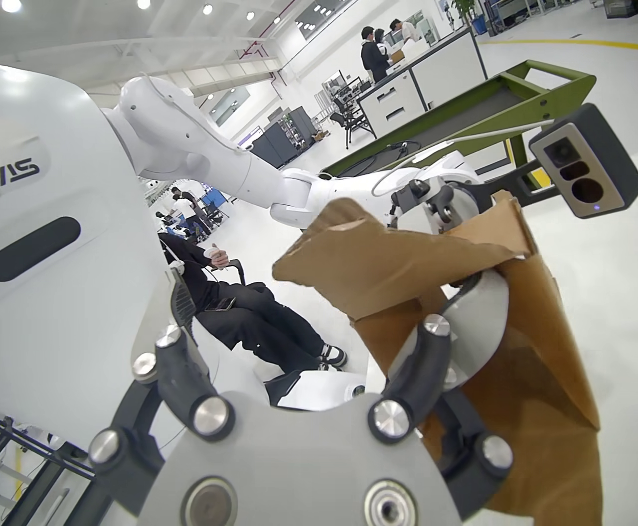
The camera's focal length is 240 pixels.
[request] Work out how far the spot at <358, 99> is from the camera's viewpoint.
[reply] From the viewpoint of this photo, the spot at <358, 99> is 145 cm away.
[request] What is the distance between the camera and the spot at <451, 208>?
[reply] Seen from the camera, the spot at <451, 208> lies at a depth of 17 cm.
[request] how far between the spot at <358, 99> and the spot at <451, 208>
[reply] The distance separating the spot at <358, 99> and the spot at <451, 208> is roughly 158 cm.
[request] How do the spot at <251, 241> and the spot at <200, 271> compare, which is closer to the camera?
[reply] In the depth comparison of the spot at <251, 241> and the spot at <200, 271>, the closer one is the spot at <200, 271>.
